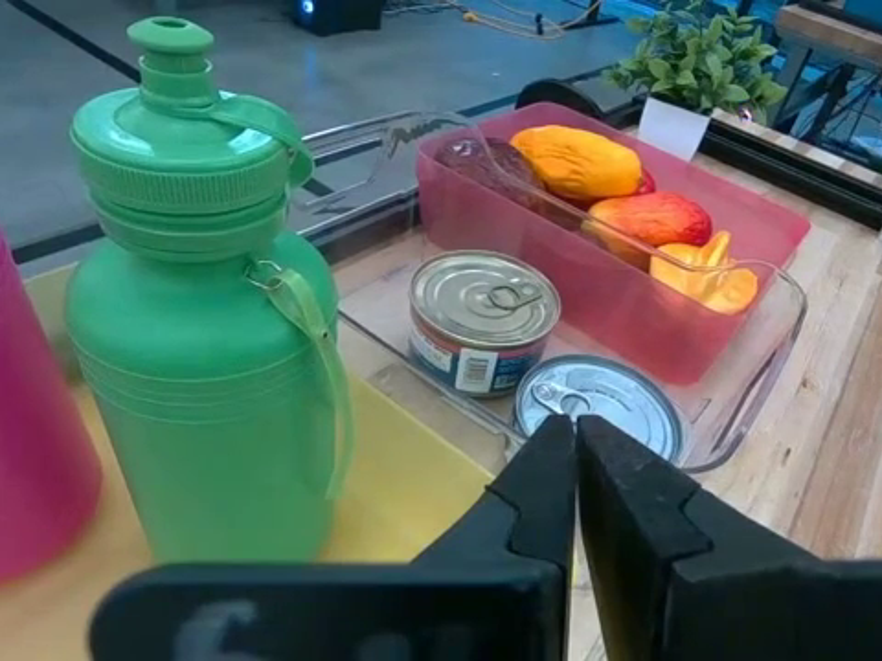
With col = 1 - int(2 * x / width), which index would the green bottle @ (201, 314) get, column 0 or column 1?
Options: column 1 | column 0
column 1
Would pushing the pink bottle @ (17, 470) to the right, as seen from the camera, move it toward the green bottle @ (201, 314)?
Options: yes | no
yes
Cutting away the image from the bottom up, is the green bottle @ (201, 314) gone before the pink bottle @ (17, 470)?
Options: yes | no
no
